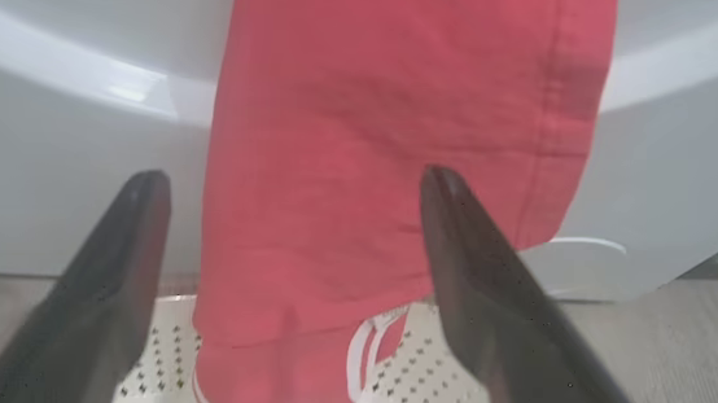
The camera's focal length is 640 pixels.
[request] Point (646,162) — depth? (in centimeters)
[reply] Roughly 35.0 centimeters from the viewpoint.
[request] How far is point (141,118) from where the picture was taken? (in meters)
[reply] Approximately 0.291 meters.
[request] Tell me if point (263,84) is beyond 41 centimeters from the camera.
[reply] nope
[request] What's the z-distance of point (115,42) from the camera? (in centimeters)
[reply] Close to 27.1 centimeters.
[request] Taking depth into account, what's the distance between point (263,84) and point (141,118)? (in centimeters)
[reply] 7.9 centimeters or so.
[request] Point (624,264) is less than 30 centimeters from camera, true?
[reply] nope
